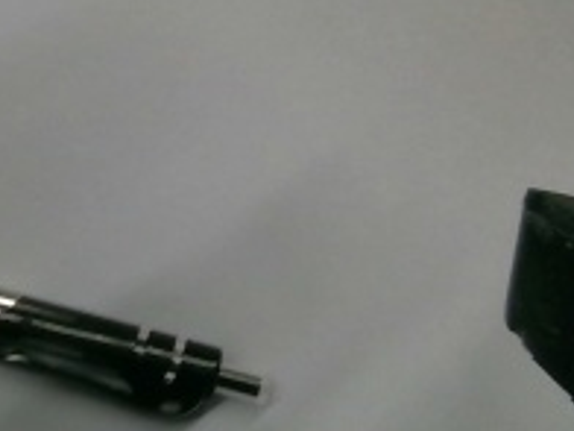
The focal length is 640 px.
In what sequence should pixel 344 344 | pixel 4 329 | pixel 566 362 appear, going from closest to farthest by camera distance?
1. pixel 566 362
2. pixel 4 329
3. pixel 344 344

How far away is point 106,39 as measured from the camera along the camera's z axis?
169 millimetres

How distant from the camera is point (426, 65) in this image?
190 mm

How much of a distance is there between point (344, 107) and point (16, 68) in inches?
3.51

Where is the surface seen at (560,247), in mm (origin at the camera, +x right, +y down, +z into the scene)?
(34, 4, 89)

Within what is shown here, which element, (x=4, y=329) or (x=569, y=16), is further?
(x=569, y=16)

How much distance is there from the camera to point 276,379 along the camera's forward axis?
5.44 inches

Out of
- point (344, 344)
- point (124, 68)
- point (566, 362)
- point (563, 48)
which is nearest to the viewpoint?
point (566, 362)

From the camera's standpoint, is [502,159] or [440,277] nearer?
[440,277]

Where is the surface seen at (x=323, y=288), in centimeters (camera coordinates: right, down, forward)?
(0.7, 1.7, 15.0)

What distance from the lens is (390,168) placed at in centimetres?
17.0

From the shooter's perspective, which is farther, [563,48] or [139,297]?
[563,48]

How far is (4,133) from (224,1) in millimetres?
76

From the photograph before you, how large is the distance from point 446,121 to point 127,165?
0.09 m

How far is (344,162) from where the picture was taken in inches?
6.60

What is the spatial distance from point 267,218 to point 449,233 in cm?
4.5

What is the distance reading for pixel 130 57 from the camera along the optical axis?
0.17 m

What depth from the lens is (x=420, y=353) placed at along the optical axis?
0.15 meters

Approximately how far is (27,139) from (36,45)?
0.03 m

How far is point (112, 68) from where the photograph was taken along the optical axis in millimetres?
165

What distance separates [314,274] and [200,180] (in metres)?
0.04

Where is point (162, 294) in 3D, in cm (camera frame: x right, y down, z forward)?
(-2.8, 1.8, 14.1)

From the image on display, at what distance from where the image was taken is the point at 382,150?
0.565 feet
